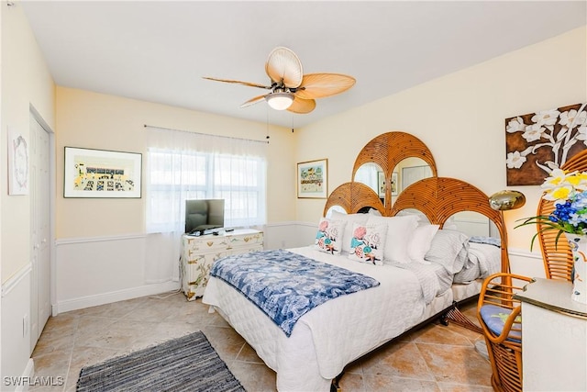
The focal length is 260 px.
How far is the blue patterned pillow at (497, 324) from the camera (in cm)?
183.8
